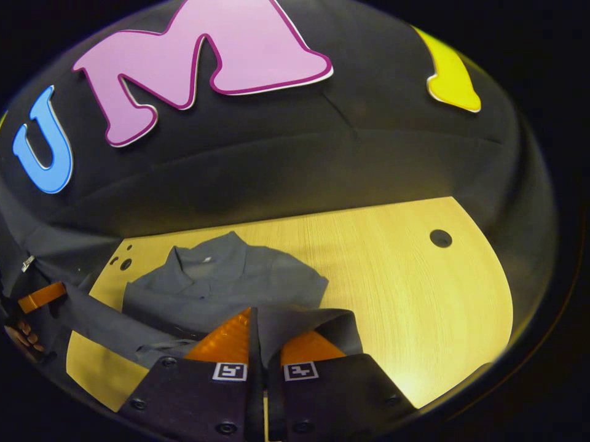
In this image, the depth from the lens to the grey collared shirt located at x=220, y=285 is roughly 35 centimetres.
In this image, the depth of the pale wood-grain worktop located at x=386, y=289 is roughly 30 centimetres.
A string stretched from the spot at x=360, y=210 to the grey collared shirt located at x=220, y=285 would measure 38 centimetres.
